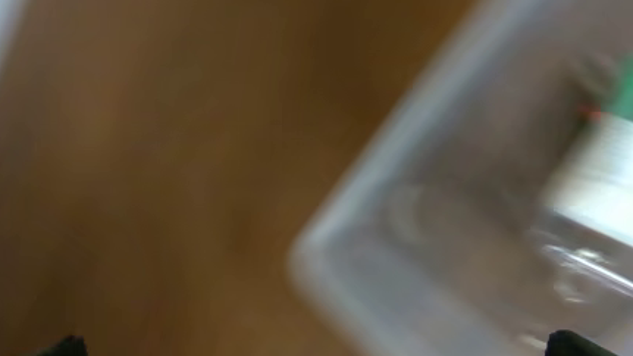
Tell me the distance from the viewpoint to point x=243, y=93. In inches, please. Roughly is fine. 14 in
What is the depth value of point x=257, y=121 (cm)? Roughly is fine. 36 cm
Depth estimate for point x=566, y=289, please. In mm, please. 292 mm
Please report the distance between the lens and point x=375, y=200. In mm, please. 330 mm
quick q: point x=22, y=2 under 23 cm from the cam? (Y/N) N
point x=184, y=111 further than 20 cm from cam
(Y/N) Y
